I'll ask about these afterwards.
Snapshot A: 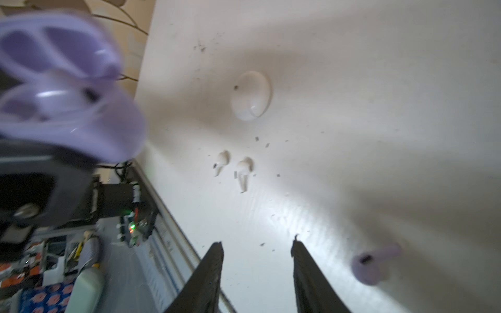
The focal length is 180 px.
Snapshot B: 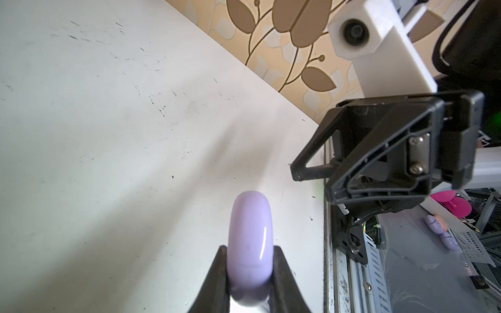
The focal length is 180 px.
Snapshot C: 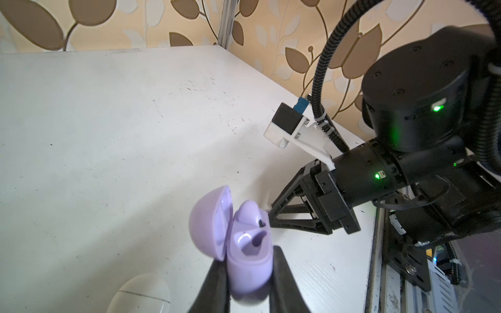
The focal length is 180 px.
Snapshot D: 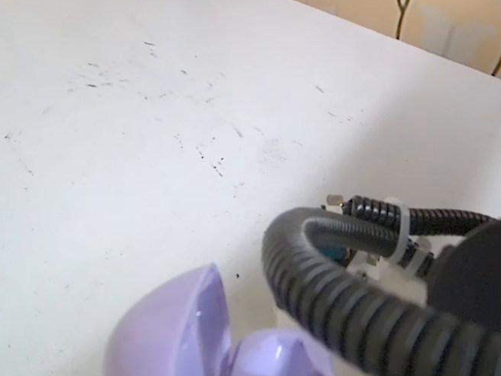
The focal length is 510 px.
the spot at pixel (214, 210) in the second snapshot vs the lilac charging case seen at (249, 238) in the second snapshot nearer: The lilac charging case seen at (249, 238) in the second snapshot
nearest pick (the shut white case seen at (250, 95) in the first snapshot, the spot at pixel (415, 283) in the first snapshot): The spot at pixel (415, 283) in the first snapshot
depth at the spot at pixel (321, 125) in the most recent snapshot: 48.1 cm
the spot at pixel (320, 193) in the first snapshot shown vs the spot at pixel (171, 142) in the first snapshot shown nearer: The spot at pixel (320, 193) in the first snapshot shown
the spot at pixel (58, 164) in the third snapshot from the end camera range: 16.9 cm
